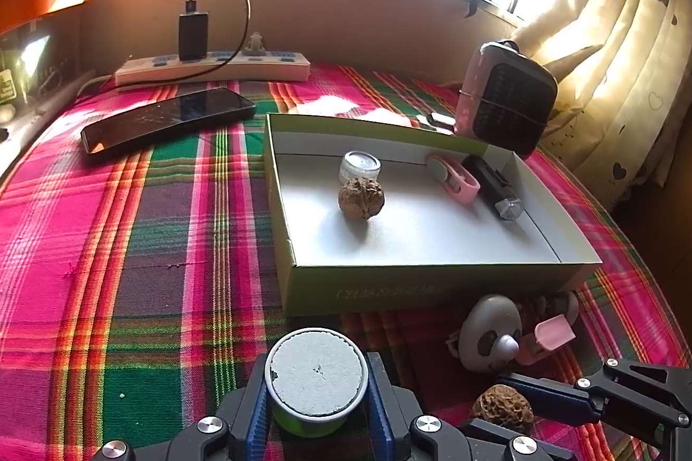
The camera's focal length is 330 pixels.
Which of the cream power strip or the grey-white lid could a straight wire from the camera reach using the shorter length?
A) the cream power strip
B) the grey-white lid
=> B)
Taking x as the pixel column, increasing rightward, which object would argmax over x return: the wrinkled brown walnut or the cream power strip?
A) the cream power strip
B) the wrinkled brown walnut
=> B)
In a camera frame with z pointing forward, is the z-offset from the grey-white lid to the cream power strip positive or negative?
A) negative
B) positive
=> B)
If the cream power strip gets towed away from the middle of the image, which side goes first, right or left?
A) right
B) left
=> B)
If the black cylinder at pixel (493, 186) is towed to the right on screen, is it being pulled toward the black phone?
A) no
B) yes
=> A)
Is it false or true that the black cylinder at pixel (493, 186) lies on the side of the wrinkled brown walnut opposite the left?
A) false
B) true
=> B)
